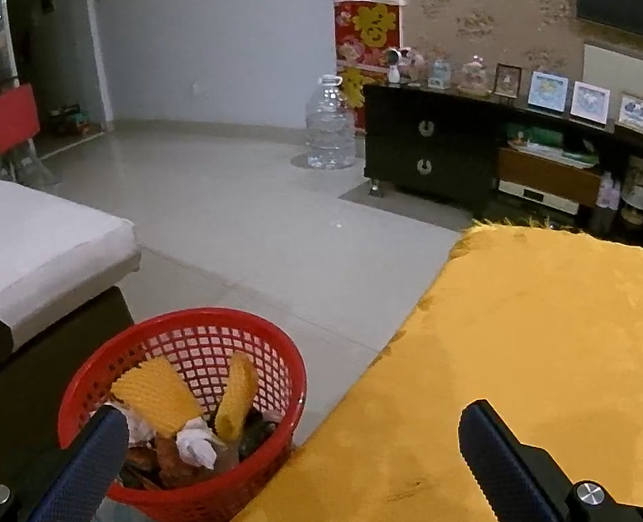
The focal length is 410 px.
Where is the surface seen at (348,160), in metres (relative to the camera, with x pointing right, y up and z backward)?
(0.131, 0.476, -1.926)

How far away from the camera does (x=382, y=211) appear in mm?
1494

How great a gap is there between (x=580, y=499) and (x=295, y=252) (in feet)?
4.030

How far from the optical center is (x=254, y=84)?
2281 mm

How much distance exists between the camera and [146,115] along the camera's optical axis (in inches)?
118.68

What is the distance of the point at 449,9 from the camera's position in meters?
1.458

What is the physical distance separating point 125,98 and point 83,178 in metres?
1.282

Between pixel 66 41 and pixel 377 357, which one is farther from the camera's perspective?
pixel 66 41

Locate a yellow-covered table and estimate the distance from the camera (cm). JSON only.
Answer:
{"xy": [566, 391], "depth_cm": 29.6}

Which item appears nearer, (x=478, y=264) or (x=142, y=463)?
(x=142, y=463)

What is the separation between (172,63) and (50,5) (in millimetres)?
2206

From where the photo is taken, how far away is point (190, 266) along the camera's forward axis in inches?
48.66

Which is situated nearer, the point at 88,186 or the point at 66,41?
the point at 88,186

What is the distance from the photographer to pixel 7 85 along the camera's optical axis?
216.5 cm

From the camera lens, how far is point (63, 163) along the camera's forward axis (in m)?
2.566

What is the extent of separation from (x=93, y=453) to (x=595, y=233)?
1.552 m

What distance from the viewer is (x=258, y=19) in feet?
6.652

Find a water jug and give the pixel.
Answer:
[329,126]

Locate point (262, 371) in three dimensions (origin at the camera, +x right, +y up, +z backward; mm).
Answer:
(-56, -104, -379)
